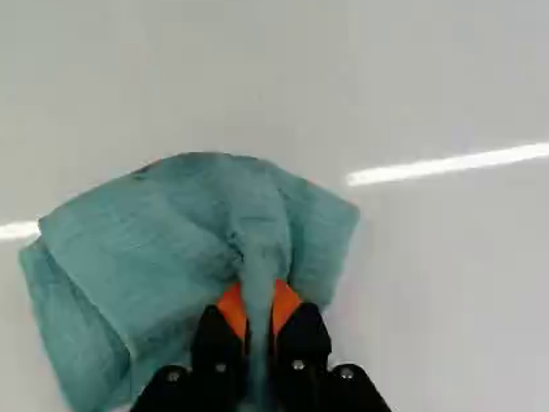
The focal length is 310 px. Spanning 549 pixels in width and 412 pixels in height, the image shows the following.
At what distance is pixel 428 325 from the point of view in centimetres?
20.4

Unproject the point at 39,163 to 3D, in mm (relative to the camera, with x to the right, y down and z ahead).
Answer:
(-180, -33, 230)

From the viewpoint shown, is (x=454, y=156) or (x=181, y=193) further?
(x=454, y=156)

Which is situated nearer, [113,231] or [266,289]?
[266,289]

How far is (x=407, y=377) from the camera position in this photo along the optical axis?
19.0 centimetres

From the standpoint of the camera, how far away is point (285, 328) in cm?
12.5

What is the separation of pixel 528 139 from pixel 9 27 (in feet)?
1.47

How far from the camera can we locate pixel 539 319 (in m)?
0.21

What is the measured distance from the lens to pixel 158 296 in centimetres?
16.0

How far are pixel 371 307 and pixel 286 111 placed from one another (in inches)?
6.42

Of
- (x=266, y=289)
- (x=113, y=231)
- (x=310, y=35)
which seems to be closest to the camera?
(x=266, y=289)

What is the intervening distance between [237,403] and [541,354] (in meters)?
0.21

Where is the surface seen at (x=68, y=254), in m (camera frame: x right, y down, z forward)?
(-0.116, 0.027, 0.166)

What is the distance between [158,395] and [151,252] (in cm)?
8.1

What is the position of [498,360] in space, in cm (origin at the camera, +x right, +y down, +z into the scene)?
(14.5, 10.0, 19.8)

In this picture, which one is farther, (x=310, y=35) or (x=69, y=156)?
(x=310, y=35)

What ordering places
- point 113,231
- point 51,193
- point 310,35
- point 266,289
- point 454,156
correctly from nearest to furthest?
1. point 266,289
2. point 113,231
3. point 51,193
4. point 454,156
5. point 310,35

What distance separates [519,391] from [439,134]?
0.616 ft

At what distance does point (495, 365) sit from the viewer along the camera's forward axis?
197 millimetres

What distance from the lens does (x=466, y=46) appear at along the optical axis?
0.29 metres

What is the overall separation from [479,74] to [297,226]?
224mm

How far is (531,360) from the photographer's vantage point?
7.84 inches

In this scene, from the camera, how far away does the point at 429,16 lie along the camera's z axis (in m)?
0.30
